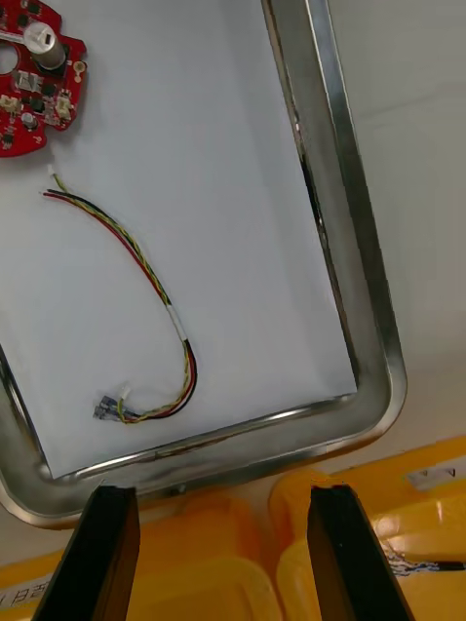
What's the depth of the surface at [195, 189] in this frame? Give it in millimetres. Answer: Roughly 231 millimetres from the viewpoint.
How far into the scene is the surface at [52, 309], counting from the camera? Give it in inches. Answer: Estimated at 9.4 inches.
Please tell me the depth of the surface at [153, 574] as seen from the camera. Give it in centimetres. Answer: It's 20.3 centimetres away.
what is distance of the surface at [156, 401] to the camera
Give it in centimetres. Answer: Estimated at 25.1 centimetres.
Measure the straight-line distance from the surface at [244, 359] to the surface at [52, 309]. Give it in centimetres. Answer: 12.5 centimetres or so.
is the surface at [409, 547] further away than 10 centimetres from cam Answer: Yes
